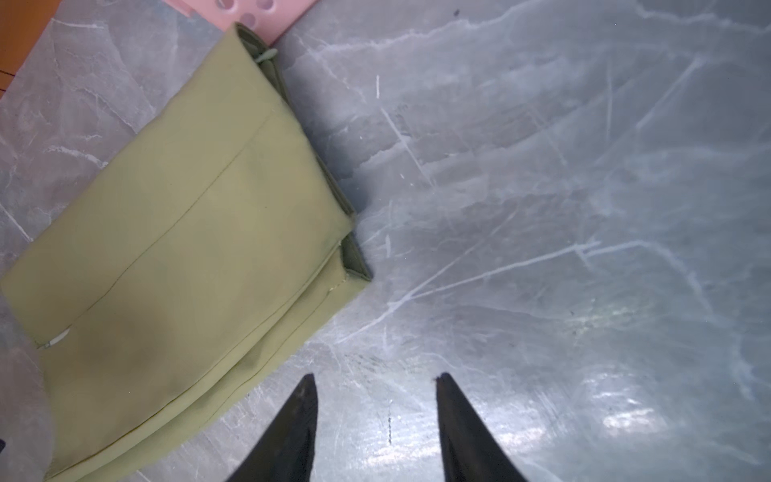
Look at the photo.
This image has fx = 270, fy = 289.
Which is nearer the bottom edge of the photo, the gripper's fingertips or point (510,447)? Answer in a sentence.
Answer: Point (510,447) is nearer the bottom of the photo than the gripper's fingertips.
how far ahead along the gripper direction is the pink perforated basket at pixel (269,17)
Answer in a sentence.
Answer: To be level with the pink perforated basket at pixel (269,17), the gripper must still advance 5.4 inches.
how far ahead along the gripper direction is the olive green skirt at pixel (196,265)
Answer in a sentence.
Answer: To be level with the olive green skirt at pixel (196,265), the gripper must still advance 4.0 inches.
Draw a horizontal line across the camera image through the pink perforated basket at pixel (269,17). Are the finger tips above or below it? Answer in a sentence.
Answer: In the camera image, the finger tips are below the pink perforated basket at pixel (269,17).
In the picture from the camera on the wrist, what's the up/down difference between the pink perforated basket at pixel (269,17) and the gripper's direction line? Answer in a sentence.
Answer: The gripper's vertical error to the pink perforated basket at pixel (269,17), expressed in its own frame, is 4.8 inches up.
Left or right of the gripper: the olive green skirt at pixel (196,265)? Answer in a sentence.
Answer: Relative to the gripper, the olive green skirt at pixel (196,265) is on the left.
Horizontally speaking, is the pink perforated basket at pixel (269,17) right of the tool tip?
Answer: No.
